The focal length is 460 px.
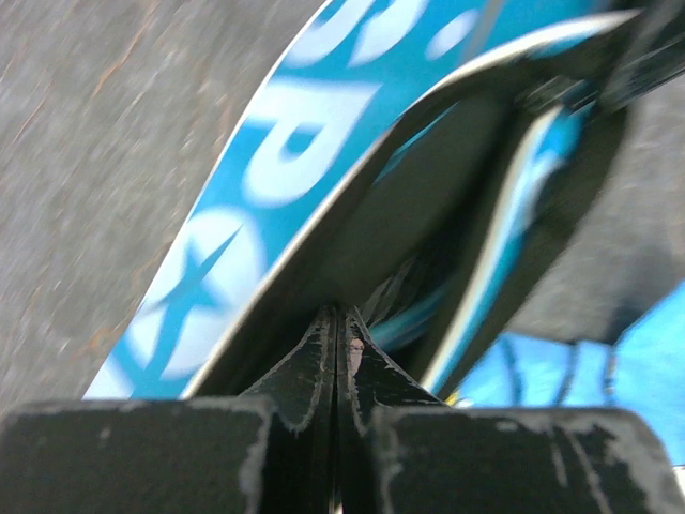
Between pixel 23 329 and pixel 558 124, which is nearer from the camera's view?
pixel 558 124

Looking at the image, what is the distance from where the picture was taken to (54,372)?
28.9 cm

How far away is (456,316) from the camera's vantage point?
149 mm

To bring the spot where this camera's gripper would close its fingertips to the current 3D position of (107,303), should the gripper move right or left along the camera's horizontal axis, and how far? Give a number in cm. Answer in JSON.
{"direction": "left", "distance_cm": 14.9}

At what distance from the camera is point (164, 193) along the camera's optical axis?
307 millimetres

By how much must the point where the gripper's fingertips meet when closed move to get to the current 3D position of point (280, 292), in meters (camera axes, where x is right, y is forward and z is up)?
(-0.017, -0.014, 0.009)

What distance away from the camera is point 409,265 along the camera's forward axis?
0.478 ft

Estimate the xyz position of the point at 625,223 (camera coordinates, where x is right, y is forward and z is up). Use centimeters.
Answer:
(18.5, 29.9, 2.2)

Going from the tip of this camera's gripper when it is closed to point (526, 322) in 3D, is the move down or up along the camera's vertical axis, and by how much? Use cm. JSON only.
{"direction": "down", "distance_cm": 2.2}

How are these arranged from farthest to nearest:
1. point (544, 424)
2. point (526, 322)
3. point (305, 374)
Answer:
point (526, 322) → point (305, 374) → point (544, 424)

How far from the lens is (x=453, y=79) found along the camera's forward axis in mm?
132

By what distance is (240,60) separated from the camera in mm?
322

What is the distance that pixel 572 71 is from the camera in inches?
5.54

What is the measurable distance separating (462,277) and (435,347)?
2.4 cm

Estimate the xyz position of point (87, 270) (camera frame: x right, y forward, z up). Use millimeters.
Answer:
(-165, 299, -9)

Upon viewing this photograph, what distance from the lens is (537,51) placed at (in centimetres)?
13.5

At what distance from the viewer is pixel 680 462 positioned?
26.3 cm

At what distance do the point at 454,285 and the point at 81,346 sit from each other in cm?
25.0

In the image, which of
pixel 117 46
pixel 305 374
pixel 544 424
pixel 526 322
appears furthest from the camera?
pixel 117 46

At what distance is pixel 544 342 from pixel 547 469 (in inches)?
10.58

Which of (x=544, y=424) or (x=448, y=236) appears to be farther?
(x=448, y=236)

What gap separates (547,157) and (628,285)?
0.630 feet

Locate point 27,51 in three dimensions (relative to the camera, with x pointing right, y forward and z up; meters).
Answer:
(-0.223, 0.326, 0.145)

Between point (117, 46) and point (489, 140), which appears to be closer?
point (489, 140)

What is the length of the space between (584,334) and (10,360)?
1.188ft

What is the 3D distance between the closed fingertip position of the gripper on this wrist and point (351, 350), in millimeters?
46

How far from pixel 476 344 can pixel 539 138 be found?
0.227 ft
